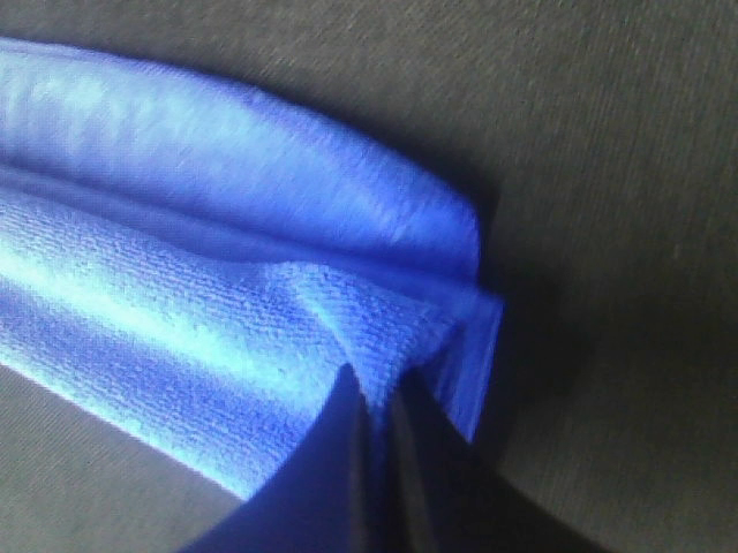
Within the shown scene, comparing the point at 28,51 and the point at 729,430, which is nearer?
the point at 729,430

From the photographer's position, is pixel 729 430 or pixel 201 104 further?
pixel 201 104

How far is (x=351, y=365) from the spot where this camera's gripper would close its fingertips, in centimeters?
1.3

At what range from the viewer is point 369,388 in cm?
10.3

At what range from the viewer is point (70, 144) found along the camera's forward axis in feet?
0.55

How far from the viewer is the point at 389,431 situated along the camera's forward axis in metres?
0.10

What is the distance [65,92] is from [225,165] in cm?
6.2

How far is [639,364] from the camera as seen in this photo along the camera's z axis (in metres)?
0.11

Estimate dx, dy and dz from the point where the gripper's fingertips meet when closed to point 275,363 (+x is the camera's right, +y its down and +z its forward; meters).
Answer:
(-0.022, -0.007, 0.012)

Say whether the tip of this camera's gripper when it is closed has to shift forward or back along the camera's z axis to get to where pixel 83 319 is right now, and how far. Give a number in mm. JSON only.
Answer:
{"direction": "forward", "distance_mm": 36}

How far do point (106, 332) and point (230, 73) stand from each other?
0.07 m

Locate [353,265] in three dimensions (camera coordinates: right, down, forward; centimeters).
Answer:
(-0.4, 0.2, 12.8)

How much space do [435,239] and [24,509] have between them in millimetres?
192

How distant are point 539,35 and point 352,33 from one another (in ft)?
0.14

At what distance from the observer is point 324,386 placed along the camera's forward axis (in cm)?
12.7

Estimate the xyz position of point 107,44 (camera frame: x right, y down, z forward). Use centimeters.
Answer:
(-7.5, -6.1, 16.8)

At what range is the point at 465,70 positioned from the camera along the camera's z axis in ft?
0.39

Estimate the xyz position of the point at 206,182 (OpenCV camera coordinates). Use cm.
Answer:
(-4.1, -1.9, 14.7)

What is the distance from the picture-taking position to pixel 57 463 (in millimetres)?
199

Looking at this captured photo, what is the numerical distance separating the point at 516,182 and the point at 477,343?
0.110 feet

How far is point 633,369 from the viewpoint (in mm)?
108

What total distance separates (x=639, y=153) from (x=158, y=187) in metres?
0.12

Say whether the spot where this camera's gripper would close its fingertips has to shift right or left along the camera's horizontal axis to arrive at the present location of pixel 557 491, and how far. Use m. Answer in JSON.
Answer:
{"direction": "right", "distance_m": 0.038}

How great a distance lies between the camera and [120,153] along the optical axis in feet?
0.52
